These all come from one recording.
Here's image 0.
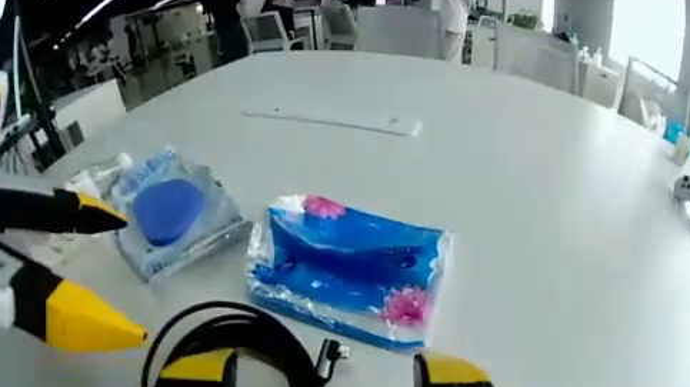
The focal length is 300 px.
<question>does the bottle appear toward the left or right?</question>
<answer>left</answer>
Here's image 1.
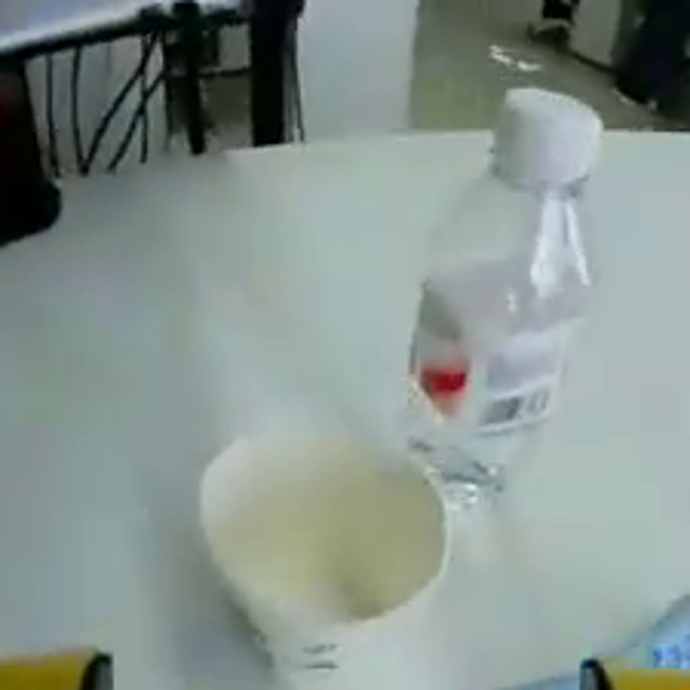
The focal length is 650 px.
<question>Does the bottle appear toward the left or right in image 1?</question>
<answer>right</answer>
